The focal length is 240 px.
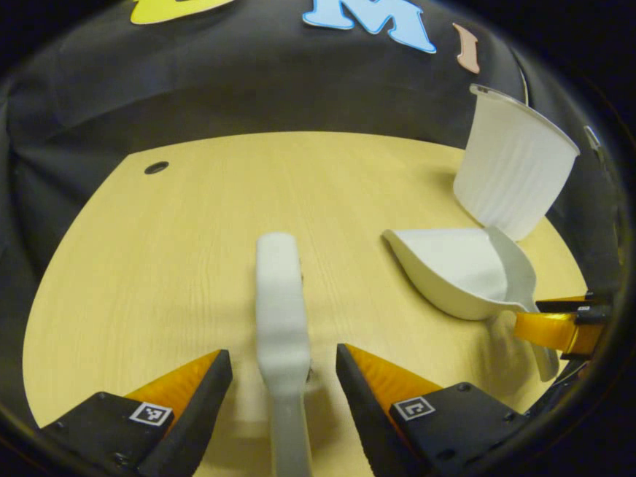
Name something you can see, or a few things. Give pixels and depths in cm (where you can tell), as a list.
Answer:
- black cloth wall [221,86]
- small white broom [281,334]
- dustpan [462,272]
- wooden desktop [192,261]: 22.3 cm

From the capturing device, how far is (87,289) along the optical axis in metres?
0.17

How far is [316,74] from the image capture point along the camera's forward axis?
1.200 ft

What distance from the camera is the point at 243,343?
168 mm

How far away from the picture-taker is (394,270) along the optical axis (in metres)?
0.25

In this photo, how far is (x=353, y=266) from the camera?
0.24 m

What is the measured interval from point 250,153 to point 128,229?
0.913 ft

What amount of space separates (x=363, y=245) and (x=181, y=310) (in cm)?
21.3

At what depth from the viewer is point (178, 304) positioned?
7.24 inches

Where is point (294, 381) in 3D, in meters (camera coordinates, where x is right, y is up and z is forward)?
(-0.010, -0.090, 0.105)

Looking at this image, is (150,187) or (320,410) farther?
(150,187)

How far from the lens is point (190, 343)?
0.16m

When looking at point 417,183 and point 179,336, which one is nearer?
point 179,336

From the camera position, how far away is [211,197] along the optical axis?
0.31 meters

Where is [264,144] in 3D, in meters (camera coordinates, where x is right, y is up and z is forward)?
(-0.106, 0.228, 0.445)

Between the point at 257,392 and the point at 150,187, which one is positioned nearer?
the point at 257,392

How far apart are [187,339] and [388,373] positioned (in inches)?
6.57

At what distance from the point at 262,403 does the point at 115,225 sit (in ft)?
1.10
